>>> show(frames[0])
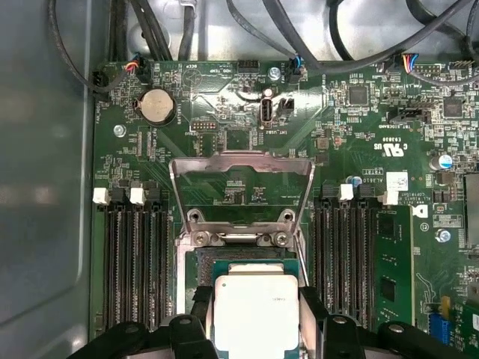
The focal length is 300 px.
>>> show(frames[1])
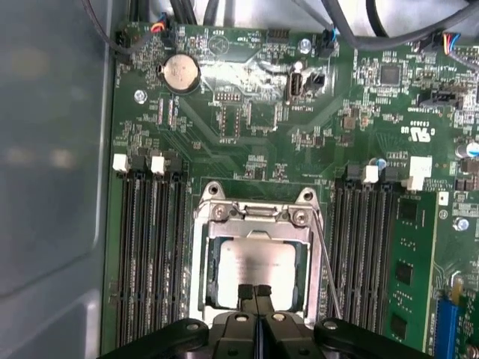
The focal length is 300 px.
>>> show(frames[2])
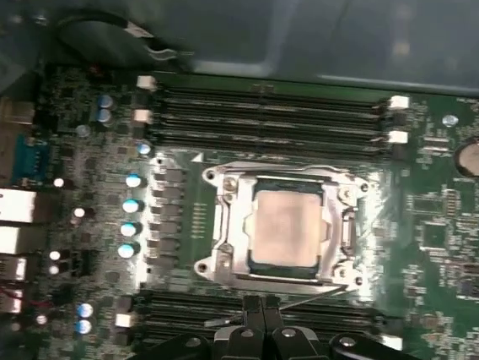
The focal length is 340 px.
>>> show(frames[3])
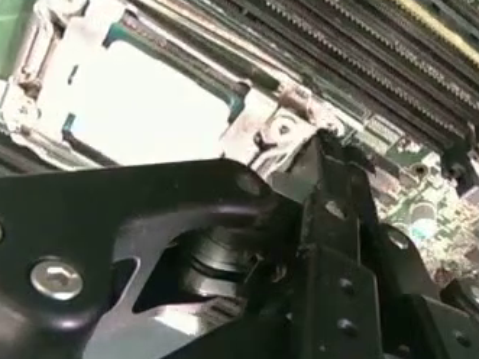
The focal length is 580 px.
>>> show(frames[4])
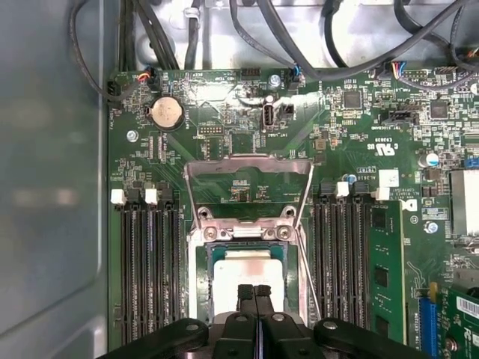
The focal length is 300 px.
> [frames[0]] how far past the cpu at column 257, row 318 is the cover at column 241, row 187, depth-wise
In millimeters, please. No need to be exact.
28 mm
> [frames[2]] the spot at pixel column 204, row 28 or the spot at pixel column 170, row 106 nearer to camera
the spot at pixel column 204, row 28
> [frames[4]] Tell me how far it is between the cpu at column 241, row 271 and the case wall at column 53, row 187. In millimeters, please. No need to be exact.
112 mm
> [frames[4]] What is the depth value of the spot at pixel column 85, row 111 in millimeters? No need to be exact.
173 mm
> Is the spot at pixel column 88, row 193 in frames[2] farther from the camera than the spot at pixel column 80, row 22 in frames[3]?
yes
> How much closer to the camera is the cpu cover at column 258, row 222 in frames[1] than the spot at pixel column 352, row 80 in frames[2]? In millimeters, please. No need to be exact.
35 mm
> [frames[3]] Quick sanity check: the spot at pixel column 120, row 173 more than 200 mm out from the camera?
no
